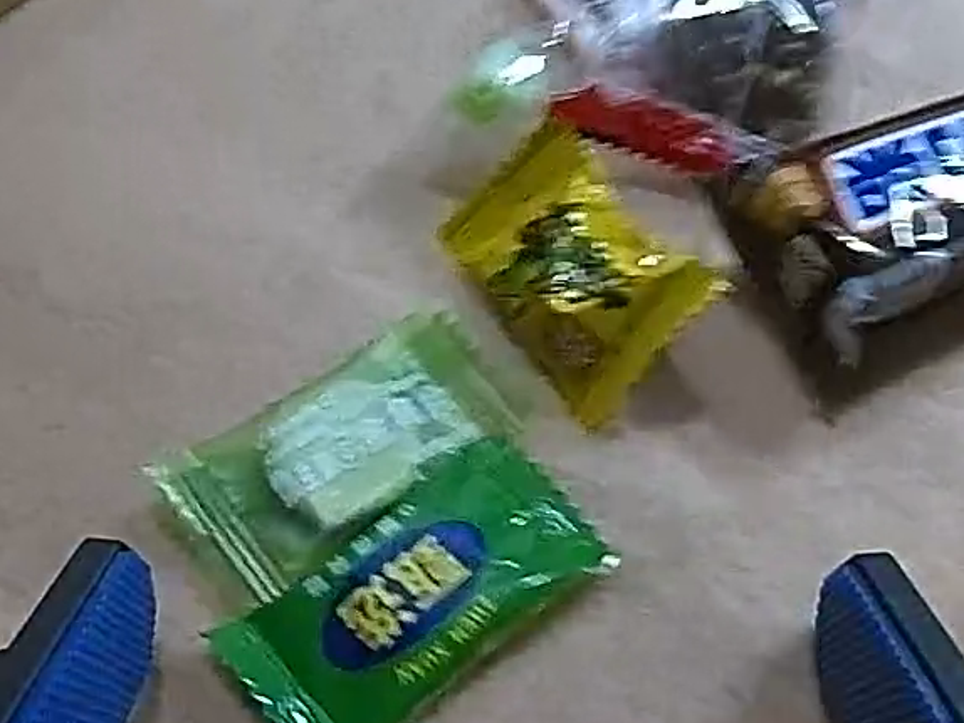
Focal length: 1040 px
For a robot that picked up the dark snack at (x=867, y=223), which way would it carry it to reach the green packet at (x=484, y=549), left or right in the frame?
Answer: Left
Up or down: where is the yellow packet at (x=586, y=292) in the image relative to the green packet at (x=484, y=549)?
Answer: Up
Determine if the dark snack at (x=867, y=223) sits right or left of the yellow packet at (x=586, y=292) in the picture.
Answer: Right
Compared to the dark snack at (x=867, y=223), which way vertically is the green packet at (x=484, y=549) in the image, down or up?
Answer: Down
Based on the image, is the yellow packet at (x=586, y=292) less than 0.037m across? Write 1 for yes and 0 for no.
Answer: 1
